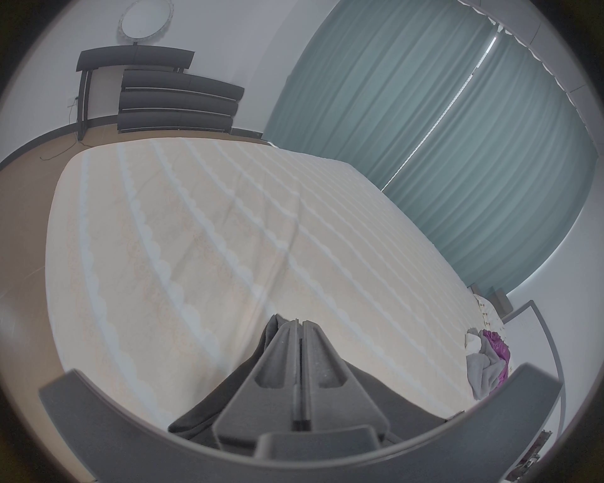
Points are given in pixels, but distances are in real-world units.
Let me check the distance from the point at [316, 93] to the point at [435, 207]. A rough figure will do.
163 cm
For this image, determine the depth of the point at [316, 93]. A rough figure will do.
134 cm
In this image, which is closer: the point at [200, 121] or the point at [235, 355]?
the point at [235, 355]
